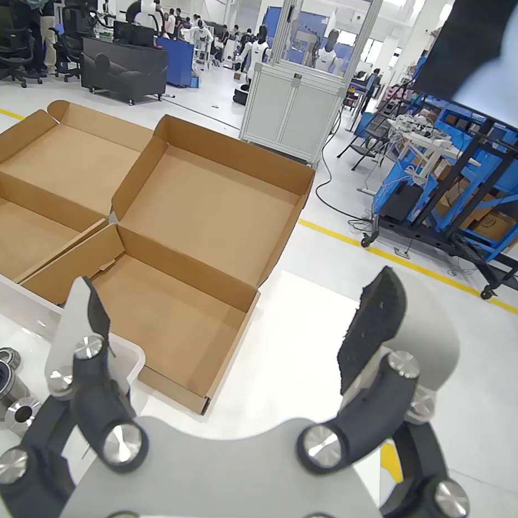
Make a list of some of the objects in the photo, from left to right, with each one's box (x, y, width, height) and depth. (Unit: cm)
metal cylinder: [4, 396, 37, 40]; 28.3 cm
open brown cardboard box: [23, 116, 291, 297]; 50.8 cm
blue box: [157, 37, 37, 50]; 384.8 cm

